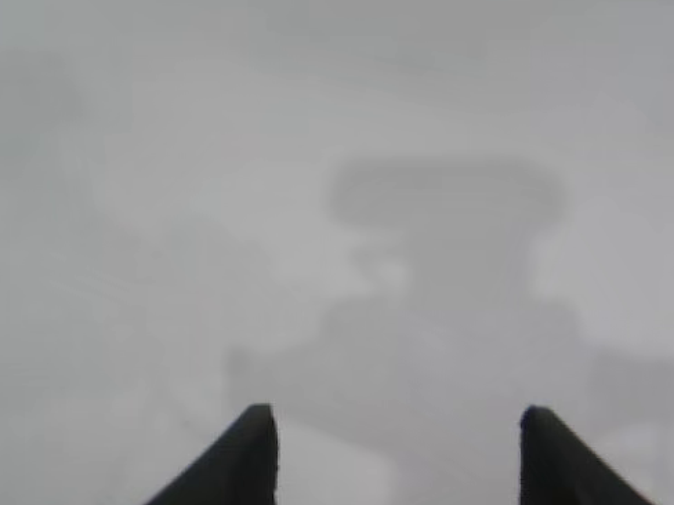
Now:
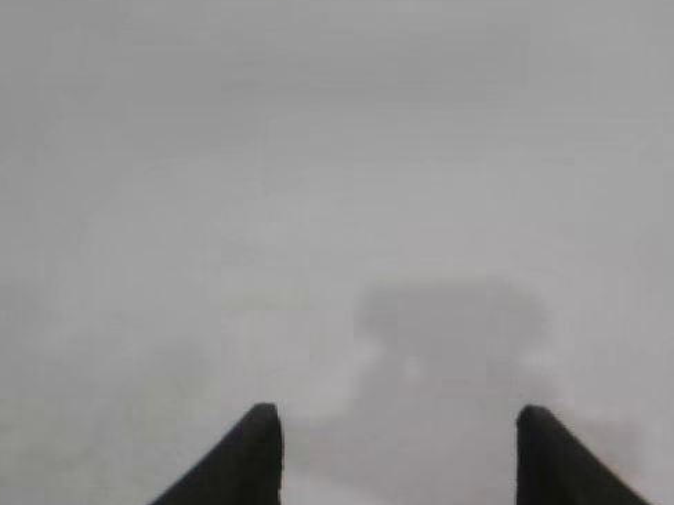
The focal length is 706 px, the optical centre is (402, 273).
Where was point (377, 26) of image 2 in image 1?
[650, 74]
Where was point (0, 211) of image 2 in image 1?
[115, 205]
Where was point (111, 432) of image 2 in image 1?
out of view
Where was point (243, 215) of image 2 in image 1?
[422, 290]
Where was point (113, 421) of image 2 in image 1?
out of view
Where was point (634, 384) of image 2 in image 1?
out of view
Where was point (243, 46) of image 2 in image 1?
[466, 57]
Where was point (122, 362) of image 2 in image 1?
hidden
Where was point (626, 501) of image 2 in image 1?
on the gripper
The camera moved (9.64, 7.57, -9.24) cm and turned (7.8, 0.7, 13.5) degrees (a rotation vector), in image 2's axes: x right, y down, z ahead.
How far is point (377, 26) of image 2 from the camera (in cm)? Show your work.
Same point in image 1: (650, 74)
Lens distortion: small
With the camera's turn undone = (650, 74) rotated by (-7.8, -0.7, -13.5) degrees = (592, 125)
Parallax in x = 592 - 377 = 215 px
Pixels from centre = 592 - 402 = 190 px
Depth = (focal length · move right - pixels from centre · move ahead) / parallax = (706 · 9.64 - 190 · (-9.24)) / 215 = (6805.84 - (-1755.6)) / 215 = 8561.44 / 215 = 39.8 cm
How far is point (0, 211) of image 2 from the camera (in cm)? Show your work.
Same point in image 1: (115, 205)
Lens distortion: small
With the camera's turn undone = (115, 205) rotated by (-7.8, -0.7, -13.5) degrees = (107, 371)
Parallax in y = 371 - 211 = 160 px
Pixels from centre = 371 - 273 = 98 px
Depth = (focal length · move down - pixels from centre · move ahead) / parallax = (706 · 7.57 - 98 · (-9.24)) / 160 = (5344.42 - (-905.52)) / 160 = 6249.94 / 160 = 39.1 cm
